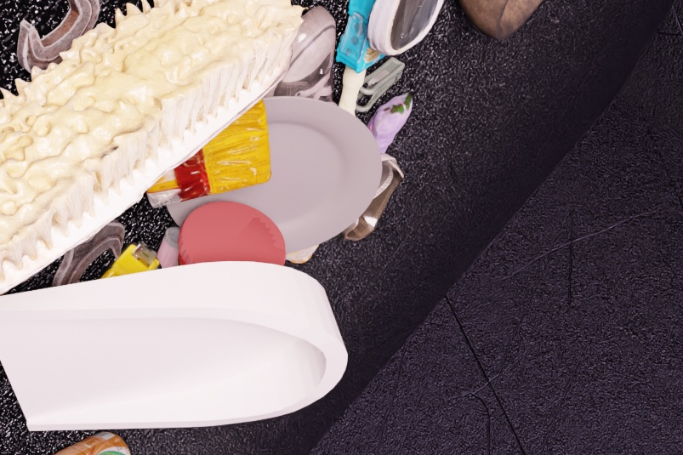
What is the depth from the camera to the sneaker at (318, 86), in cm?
67.6
